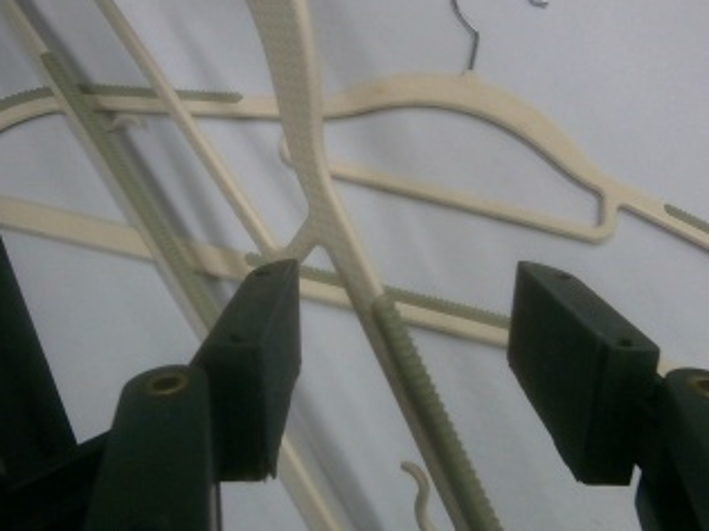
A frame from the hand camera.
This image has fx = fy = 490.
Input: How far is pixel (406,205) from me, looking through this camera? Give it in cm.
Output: The depth is 21.6 centimetres.
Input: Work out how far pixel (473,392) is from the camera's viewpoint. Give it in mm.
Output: The camera is 192 millimetres from pixel (473,392).
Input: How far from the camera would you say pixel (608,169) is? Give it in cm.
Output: Pixel (608,169) sits about 23.4 centimetres away.
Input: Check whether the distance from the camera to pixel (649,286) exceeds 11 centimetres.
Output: Yep.
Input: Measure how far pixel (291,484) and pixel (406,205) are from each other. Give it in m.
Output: Around 0.121 metres, point to point.
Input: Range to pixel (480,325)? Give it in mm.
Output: The camera is 199 millimetres from pixel (480,325).
